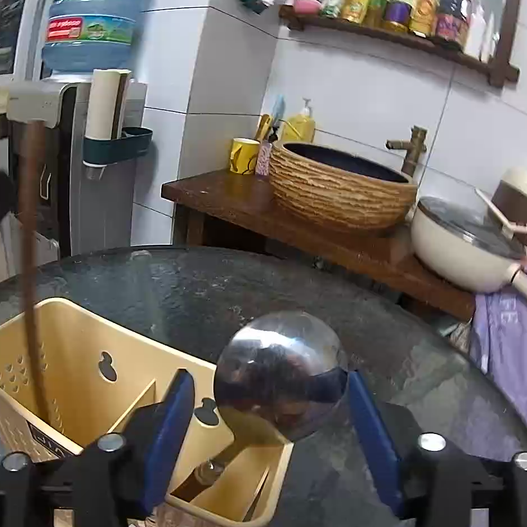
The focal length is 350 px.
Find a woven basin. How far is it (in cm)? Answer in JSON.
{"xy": [332, 188], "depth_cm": 68.9}
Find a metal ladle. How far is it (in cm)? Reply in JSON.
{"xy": [283, 368], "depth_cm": 11.3}
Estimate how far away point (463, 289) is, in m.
0.66
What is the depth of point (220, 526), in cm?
8.6
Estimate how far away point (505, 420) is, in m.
0.35
